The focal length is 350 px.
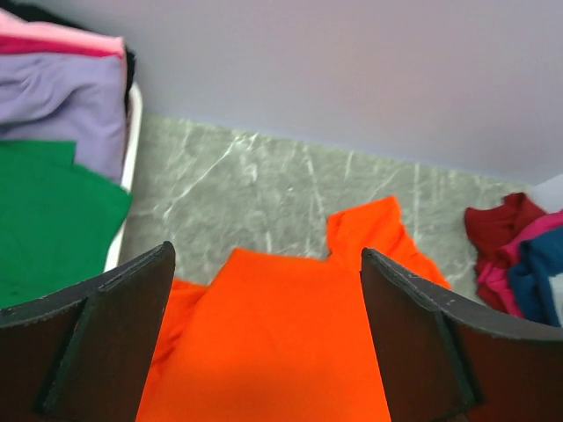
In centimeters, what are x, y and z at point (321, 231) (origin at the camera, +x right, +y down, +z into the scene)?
(6.3, 2.8, 52.8)

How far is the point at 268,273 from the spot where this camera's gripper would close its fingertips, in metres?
0.324

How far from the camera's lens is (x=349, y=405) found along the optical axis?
44.1 centimetres

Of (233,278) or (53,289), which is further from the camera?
(233,278)

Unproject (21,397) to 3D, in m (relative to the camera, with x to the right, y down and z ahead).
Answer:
(-0.050, 0.036, 0.066)

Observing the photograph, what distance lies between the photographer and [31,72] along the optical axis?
307 mm

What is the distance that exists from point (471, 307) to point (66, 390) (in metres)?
0.097

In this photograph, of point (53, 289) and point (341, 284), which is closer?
point (53, 289)

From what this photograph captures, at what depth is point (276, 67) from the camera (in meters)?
0.445

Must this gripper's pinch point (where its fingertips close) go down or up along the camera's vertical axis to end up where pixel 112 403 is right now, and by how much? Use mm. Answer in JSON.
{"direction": "down", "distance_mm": 37}

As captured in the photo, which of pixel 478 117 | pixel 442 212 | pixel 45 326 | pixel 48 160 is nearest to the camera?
pixel 45 326

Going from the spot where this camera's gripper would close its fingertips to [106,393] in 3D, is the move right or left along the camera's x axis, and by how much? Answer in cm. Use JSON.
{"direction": "left", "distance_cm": 4.2}

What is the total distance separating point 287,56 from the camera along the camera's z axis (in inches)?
16.93

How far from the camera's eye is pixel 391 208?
58.6cm

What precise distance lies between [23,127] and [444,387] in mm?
386

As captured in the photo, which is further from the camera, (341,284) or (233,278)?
(341,284)

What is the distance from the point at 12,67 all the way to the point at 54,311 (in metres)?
0.329

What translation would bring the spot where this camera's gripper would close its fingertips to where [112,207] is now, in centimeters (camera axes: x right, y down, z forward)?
(-15.3, -2.4, 17.6)

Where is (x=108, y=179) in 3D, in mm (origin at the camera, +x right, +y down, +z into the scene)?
(-167, -33, 333)

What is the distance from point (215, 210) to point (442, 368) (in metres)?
0.424

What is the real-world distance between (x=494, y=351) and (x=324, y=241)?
468 millimetres

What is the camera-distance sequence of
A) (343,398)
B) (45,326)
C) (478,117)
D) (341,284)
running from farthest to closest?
(478,117) > (341,284) > (343,398) > (45,326)

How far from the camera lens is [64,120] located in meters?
0.325

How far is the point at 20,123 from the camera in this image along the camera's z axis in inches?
12.40

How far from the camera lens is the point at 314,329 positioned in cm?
46.4

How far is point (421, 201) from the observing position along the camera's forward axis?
63.4 centimetres

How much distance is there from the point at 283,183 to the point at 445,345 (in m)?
0.470
